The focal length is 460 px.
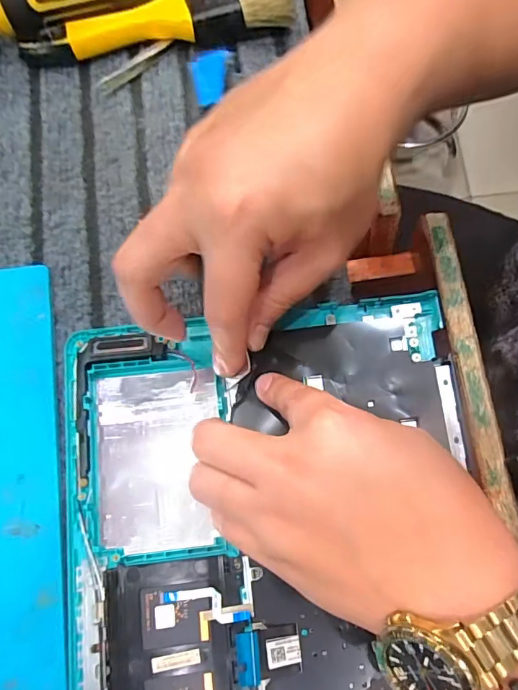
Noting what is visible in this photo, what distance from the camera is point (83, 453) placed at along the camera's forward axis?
26.8cm

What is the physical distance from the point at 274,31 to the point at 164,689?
442 millimetres

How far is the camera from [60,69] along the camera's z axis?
0.411 metres

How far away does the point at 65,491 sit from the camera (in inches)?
10.56

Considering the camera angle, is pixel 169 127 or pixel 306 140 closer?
pixel 306 140

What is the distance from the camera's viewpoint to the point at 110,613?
22.5 centimetres

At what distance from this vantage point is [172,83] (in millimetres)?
398

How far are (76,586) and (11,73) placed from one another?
36.5 centimetres

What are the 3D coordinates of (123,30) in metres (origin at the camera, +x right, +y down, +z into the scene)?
(-0.087, -0.201, 0.405)

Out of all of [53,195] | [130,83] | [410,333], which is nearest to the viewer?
[410,333]

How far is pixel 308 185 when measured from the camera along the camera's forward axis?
0.222 metres

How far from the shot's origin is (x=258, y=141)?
8.79 inches

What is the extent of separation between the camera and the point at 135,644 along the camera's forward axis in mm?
218

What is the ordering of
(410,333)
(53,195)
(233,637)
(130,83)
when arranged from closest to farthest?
1. (233,637)
2. (410,333)
3. (53,195)
4. (130,83)

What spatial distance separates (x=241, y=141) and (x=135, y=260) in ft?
0.224

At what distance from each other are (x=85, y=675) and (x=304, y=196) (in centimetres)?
25.6

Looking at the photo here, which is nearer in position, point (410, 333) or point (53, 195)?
point (410, 333)

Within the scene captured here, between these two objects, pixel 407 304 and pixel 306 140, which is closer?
pixel 306 140

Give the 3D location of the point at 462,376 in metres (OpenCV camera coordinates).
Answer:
(0.130, 0.024, 0.282)

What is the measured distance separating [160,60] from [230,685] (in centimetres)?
41.9

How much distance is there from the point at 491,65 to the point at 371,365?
6.08 inches

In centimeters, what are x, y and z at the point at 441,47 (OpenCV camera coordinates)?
(8.3, -12.1, 23.7)

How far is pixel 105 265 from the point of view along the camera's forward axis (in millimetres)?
334
